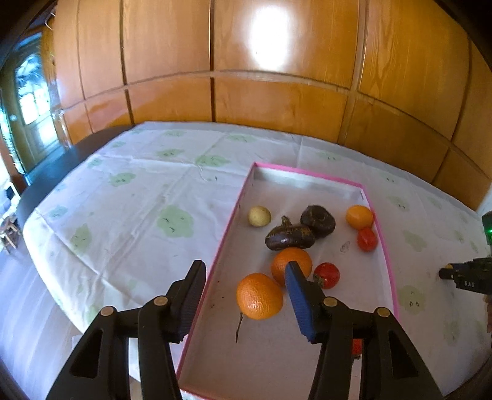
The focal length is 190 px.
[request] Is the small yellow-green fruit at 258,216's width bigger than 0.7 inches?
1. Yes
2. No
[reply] 1.
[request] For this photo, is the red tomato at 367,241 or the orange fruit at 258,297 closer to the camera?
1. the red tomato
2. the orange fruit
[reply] 2.
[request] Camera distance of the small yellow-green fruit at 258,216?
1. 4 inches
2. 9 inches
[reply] 2.
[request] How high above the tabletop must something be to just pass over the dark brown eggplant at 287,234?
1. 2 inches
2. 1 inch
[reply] 1.
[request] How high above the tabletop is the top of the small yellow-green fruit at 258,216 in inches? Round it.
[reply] 1 inch
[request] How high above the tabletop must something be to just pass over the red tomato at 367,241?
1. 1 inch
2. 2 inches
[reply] 1.
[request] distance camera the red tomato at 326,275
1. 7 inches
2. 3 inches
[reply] 1.
